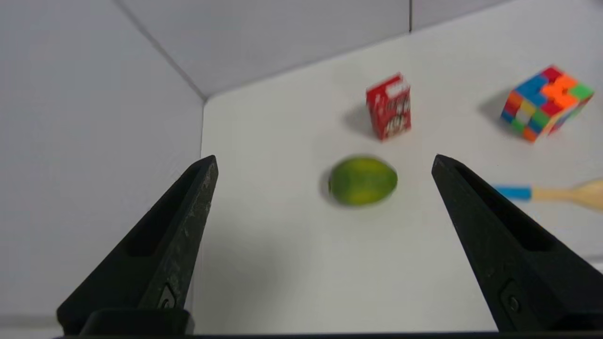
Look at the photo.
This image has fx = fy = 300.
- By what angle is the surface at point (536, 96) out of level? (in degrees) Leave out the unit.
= 2
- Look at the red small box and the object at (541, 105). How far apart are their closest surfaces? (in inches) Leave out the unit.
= 4
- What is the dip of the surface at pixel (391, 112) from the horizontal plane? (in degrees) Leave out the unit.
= 89
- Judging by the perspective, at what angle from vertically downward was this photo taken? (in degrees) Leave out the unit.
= 33
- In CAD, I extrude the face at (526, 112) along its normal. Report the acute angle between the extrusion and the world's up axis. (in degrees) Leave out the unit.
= 89
